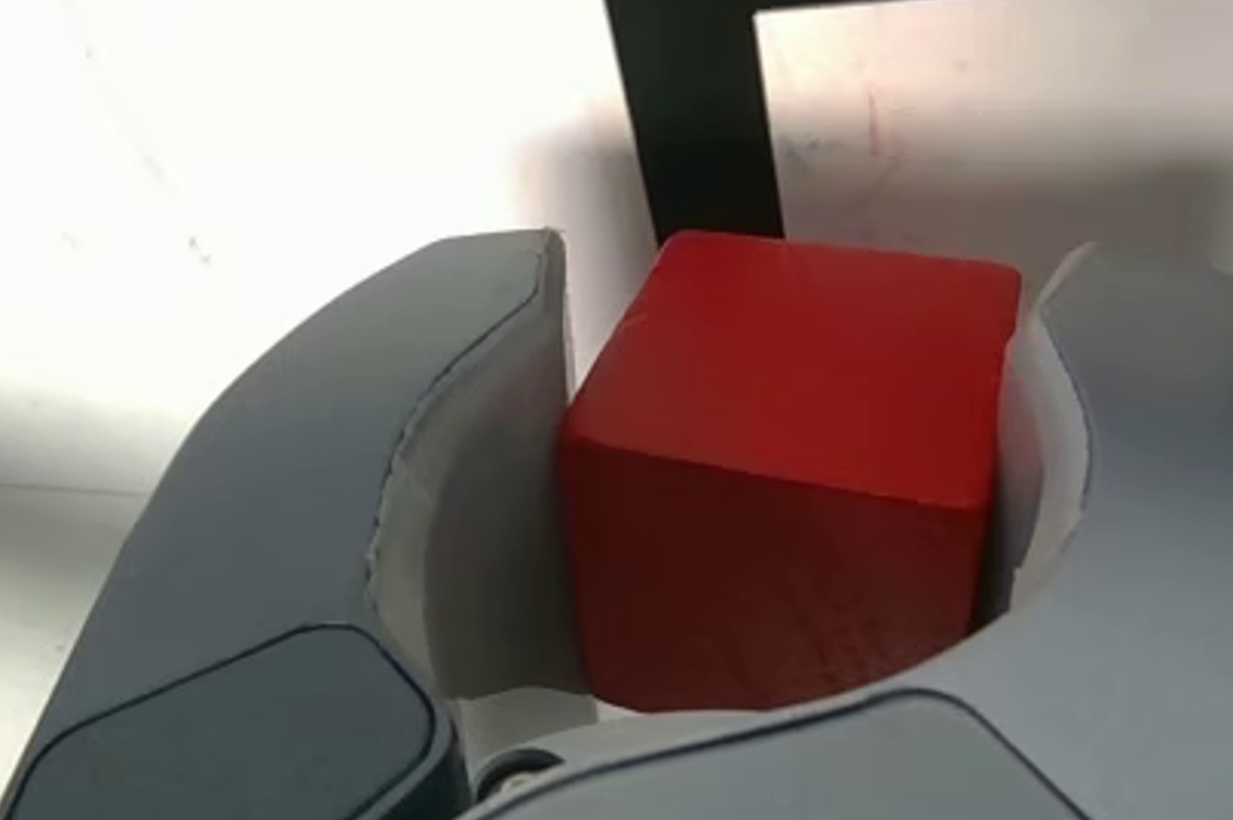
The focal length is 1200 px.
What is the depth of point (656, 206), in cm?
16.4
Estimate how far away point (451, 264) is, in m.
0.109
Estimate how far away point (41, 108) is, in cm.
18.4
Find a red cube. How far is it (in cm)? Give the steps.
Pixel: (775, 460)
Edges: (557, 457), (986, 505)
Apparent span = sqrt((986 - 557)^2 + (505 - 457)^2) = 432 px
True span ≈ 3.7 cm
Depth = focal length * true span / apparent span = 1200 * 3.7 / 432 = 10.3 cm
